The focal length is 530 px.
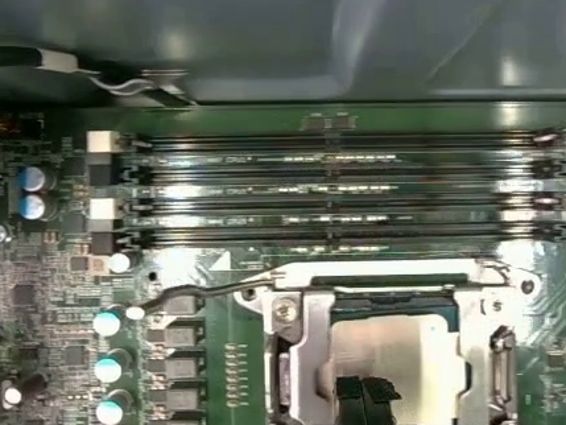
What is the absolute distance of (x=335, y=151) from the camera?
17.2 cm

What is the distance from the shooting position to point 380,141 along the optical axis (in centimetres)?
17.1

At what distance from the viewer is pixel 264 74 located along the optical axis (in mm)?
156

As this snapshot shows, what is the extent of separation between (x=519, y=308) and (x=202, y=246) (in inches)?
4.29

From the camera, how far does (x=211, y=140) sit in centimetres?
17.5

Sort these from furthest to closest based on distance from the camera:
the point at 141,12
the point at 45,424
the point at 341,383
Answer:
the point at 45,424 > the point at 341,383 > the point at 141,12

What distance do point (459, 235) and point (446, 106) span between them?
0.043 meters

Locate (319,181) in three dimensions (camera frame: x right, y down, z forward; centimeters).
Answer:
(1.2, -1.0, 17.3)

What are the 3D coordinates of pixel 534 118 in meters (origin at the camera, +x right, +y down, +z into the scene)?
(0.085, -0.032, 0.168)

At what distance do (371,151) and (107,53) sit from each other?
0.277ft

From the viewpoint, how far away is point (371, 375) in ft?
0.554

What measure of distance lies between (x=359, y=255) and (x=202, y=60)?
0.080 meters

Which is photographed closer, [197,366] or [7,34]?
[7,34]

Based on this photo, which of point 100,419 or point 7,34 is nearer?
point 7,34

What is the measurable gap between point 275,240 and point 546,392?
0.107 m

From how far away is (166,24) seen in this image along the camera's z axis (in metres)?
0.113

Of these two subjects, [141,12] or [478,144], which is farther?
[478,144]

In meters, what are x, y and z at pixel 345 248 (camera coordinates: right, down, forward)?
(0.021, 0.012, 0.174)

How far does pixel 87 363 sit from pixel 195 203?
0.213 ft

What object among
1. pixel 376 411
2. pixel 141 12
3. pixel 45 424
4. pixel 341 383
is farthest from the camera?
pixel 45 424

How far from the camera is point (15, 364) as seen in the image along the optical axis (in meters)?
0.183

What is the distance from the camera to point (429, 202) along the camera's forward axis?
0.562 ft

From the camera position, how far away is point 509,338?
0.550ft
